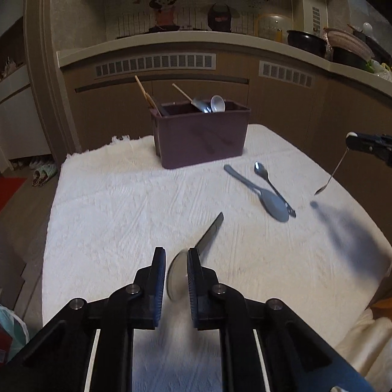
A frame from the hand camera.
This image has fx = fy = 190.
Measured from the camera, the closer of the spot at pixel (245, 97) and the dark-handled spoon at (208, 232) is the dark-handled spoon at (208, 232).
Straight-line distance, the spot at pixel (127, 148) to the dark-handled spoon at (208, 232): 28.7 centimetres.
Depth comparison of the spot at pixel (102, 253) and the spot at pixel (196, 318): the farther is the spot at pixel (102, 253).
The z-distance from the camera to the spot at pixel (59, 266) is 18.3 centimetres.
